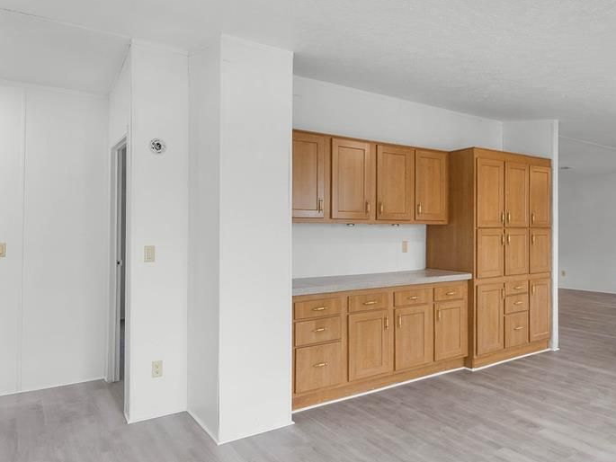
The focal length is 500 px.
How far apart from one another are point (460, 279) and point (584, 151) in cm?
416

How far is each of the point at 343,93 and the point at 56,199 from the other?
258 centimetres

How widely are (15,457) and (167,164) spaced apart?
1.99 meters

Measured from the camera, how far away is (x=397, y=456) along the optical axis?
2.93 metres

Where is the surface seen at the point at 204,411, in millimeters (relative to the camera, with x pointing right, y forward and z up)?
(-679, 3421, -1203)

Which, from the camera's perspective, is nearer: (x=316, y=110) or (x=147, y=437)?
(x=147, y=437)

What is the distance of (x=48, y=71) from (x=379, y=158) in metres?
2.63

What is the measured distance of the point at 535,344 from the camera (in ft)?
17.0

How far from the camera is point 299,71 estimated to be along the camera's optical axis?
393 centimetres

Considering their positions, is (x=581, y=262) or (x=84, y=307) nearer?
(x=84, y=307)

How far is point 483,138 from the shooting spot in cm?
546

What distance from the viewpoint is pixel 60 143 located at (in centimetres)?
438

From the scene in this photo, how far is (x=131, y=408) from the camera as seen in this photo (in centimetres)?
349

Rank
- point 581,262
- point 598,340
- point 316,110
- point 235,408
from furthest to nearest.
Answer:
point 581,262, point 598,340, point 316,110, point 235,408

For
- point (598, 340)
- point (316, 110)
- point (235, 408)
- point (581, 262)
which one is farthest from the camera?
point (581, 262)

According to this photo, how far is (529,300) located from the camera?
507cm

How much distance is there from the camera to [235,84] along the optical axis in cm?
324

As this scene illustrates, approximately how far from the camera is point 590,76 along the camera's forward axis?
12.0ft

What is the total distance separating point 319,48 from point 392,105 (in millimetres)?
1528

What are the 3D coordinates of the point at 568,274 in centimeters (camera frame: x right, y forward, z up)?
(565, 1035, -94)

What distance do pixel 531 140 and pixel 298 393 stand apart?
384 cm

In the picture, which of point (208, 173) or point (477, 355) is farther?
point (477, 355)

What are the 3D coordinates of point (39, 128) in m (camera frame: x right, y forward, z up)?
(-2.18, 4.29, 0.84)
